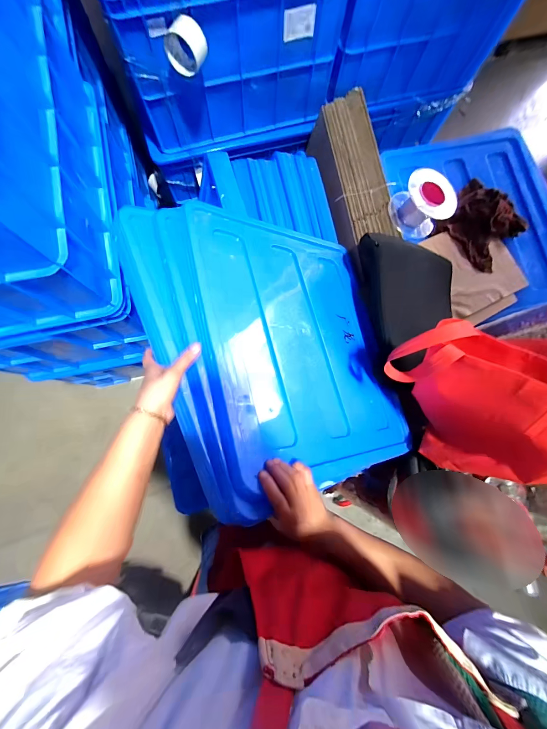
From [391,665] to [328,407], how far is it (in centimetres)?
38.8

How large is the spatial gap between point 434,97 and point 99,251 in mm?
1274

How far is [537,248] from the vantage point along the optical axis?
887mm

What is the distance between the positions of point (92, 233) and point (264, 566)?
0.64 meters

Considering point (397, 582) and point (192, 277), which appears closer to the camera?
point (397, 582)

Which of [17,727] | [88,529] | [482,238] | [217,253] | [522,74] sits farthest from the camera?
[522,74]

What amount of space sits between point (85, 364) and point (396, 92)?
140.2 centimetres

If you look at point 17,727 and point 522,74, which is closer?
point 17,727

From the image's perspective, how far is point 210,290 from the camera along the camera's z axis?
0.53m

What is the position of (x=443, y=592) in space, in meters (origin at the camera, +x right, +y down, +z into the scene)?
(0.212, 0.283, 0.359)

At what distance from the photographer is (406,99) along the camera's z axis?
102.4 cm

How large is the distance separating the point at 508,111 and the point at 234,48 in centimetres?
203.0

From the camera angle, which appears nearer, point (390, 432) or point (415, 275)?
point (390, 432)

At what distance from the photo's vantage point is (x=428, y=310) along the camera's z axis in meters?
0.79

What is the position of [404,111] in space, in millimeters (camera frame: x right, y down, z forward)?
(483, -936, 1067)

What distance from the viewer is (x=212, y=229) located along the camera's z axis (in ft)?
2.02

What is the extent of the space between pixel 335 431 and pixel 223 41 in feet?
3.19

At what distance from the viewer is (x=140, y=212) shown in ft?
1.81

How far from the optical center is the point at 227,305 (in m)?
0.55

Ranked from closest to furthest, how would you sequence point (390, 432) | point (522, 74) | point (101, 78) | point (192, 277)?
point (192, 277) → point (390, 432) → point (101, 78) → point (522, 74)

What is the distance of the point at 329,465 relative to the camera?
51.2 centimetres

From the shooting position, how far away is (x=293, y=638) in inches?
9.72

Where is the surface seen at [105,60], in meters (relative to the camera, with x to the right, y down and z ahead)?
(-0.551, -0.998, 0.947)
